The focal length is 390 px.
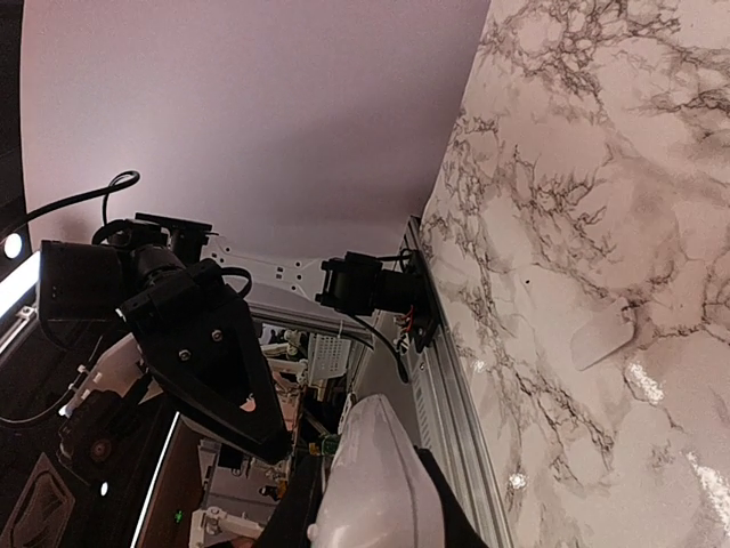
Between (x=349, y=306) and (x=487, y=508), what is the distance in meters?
0.334

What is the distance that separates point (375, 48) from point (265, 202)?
353mm

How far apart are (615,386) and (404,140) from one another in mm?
575

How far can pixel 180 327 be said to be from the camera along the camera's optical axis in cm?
20.0

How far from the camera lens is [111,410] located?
0.185 metres

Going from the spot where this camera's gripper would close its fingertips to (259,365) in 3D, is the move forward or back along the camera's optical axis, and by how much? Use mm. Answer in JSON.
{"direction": "forward", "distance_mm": 98}

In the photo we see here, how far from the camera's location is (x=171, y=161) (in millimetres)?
688

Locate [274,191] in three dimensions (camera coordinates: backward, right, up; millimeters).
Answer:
(-728, -156, 152)

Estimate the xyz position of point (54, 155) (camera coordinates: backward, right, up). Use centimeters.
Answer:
(-66.3, -66.6, 25.4)

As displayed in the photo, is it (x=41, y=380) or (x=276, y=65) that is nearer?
(x=276, y=65)

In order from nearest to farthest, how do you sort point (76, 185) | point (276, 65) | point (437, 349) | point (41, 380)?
point (437, 349) → point (276, 65) → point (76, 185) → point (41, 380)

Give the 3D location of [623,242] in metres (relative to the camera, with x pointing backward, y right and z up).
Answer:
(-0.205, 0.166, 0.018)

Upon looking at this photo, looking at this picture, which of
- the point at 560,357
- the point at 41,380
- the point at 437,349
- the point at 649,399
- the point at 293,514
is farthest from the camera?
the point at 41,380

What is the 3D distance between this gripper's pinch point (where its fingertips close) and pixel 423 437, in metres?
0.405

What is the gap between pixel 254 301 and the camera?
2.817 feet

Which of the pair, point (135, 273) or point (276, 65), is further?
point (276, 65)

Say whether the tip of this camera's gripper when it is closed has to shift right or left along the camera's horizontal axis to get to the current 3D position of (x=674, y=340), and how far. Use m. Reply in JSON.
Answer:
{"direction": "right", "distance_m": 0.160}

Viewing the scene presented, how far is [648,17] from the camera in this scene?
0.586ft

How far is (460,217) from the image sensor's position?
501 millimetres

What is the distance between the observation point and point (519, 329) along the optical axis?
1.019 feet

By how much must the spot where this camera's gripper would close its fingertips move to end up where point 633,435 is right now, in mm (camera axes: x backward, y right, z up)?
(-69, 147, -37)

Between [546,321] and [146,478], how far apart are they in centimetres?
433.6

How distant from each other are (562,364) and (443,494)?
21.4 centimetres

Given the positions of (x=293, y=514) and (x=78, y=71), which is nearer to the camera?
(x=293, y=514)

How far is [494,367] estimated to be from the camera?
33.9cm

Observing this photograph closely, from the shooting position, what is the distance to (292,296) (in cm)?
85.7

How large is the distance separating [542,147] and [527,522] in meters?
0.312
